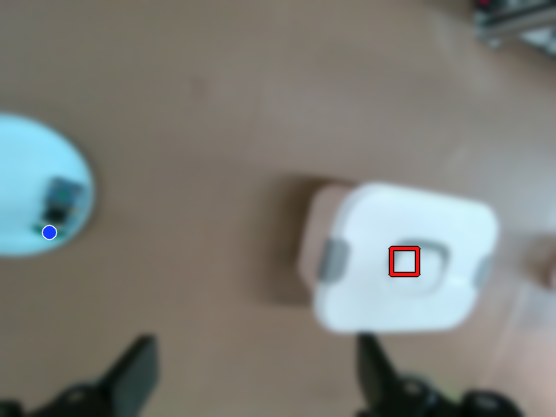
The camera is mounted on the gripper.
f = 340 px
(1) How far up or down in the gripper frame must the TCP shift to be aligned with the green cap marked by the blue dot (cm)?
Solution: Up by 1.0 cm
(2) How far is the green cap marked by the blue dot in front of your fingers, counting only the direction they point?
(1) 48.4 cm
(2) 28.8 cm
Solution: 2
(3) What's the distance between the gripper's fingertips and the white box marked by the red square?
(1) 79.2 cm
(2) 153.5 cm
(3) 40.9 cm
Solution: 3
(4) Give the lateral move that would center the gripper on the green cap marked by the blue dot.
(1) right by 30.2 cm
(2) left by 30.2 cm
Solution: 2
